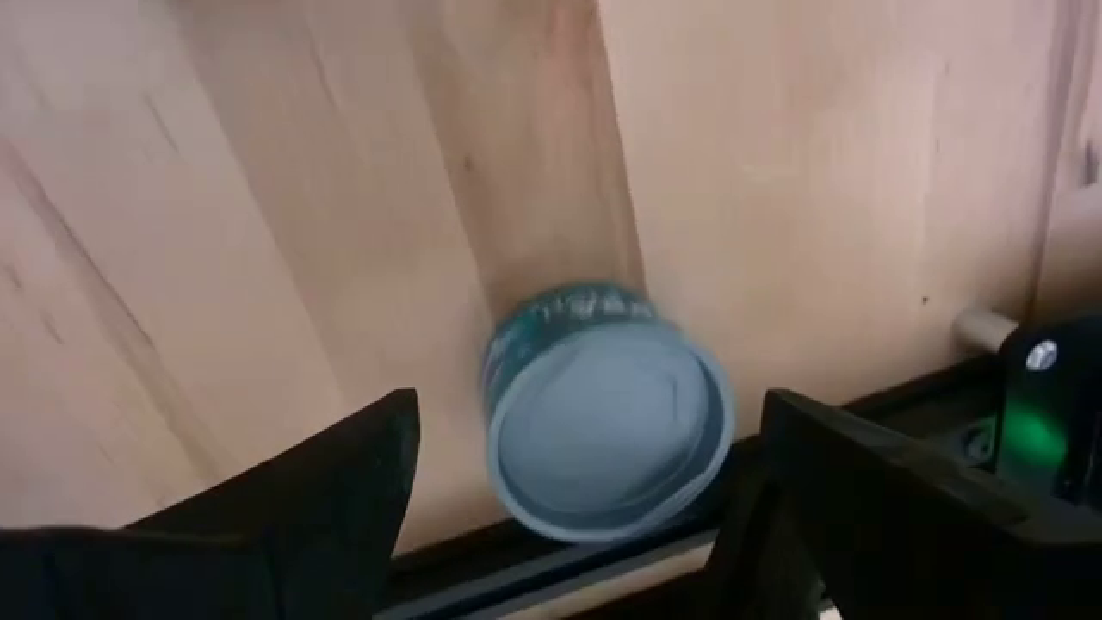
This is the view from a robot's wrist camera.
1. From this photo, how wide is the can located at (601, 422)?
A: 130 mm
B: 60 mm
B
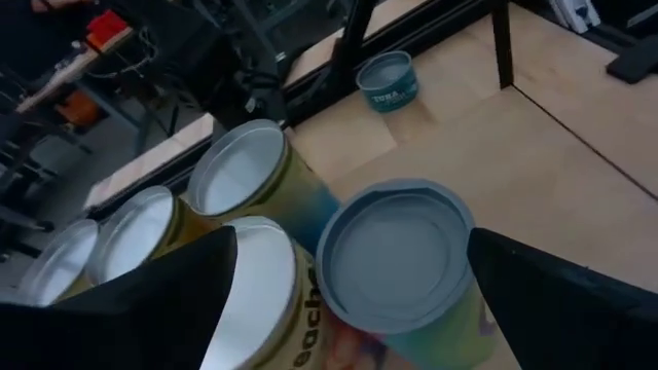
2. From this photo, how wide is the small flat tin located at (390, 80)?
A: 24 mm
B: 58 mm
C: 37 mm
D: 90 mm
B
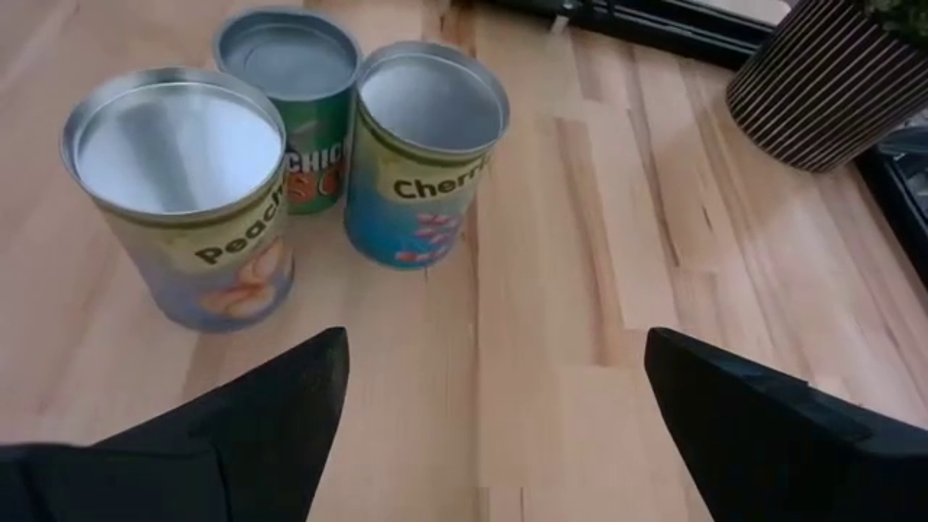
3. From this photo, how wide is the peach can located at (181, 205)?
A: 69 mm
B: 22 mm
C: 38 mm
A
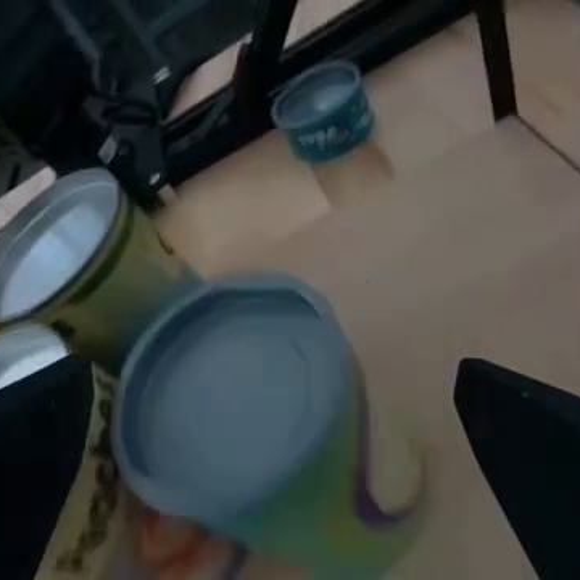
4. From this photo, how wide is the short teal tin located at (321, 110)?
A: 44 mm
B: 30 mm
C: 63 mm
C
